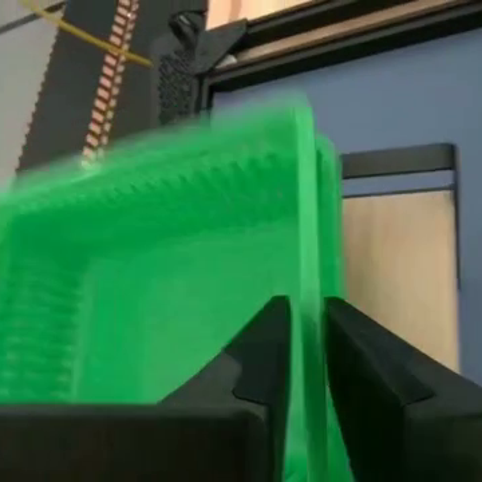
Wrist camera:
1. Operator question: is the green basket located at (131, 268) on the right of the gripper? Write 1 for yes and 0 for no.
0
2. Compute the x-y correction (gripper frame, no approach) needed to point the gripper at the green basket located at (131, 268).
7.4 centimeters to the left, 2.5 centimeters down
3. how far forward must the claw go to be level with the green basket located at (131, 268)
9.2 centimeters
